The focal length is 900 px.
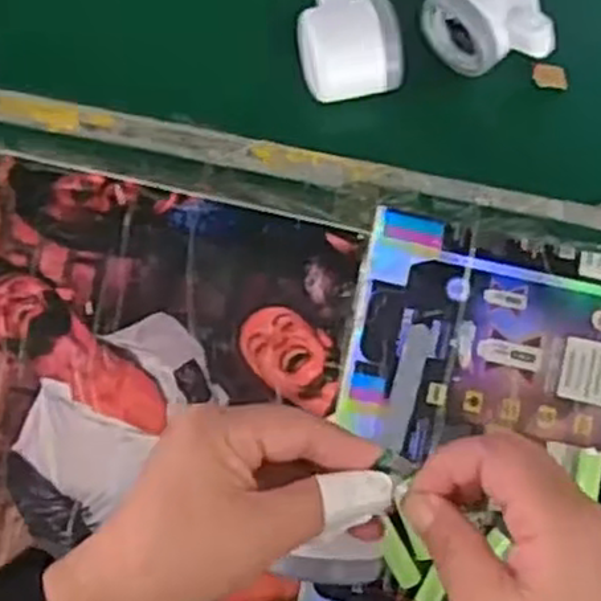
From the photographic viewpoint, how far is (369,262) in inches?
22.53

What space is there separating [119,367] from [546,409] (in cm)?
26.8

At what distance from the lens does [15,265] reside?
56.7cm

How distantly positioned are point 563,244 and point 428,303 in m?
0.098

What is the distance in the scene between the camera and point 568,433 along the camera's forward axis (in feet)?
1.847

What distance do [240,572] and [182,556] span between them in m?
0.022

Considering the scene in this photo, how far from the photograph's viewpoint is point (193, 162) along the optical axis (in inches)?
22.99

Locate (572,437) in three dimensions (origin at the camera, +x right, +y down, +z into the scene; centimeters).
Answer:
(17.2, 8.7, 56.2)

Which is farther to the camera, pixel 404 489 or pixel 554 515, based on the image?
pixel 404 489

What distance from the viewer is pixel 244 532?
0.324m

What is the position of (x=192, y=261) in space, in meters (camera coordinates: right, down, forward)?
(-0.068, -0.024, 0.572)

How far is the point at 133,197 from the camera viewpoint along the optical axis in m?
0.575

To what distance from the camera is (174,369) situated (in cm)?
56.1

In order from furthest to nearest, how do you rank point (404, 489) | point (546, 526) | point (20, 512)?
point (20, 512), point (404, 489), point (546, 526)

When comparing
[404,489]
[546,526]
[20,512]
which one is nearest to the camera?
[546,526]

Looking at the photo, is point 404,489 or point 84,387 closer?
point 404,489

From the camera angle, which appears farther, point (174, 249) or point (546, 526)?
point (174, 249)

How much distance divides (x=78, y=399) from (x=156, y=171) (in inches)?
5.98

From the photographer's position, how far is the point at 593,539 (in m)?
0.313

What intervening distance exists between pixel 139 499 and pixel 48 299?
0.888ft

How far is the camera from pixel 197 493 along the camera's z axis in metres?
0.323

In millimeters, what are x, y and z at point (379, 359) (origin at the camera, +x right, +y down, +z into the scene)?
(49, 37, 564)
